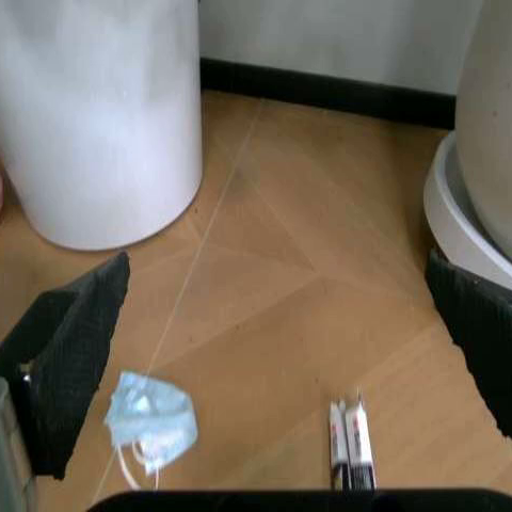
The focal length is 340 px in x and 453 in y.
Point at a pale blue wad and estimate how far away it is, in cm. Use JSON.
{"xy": [153, 421], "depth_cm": 39.9}
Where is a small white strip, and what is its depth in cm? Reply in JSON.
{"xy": [351, 446], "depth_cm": 37.4}
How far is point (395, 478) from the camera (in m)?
0.381
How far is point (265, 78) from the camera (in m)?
0.871
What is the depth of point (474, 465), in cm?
38.7
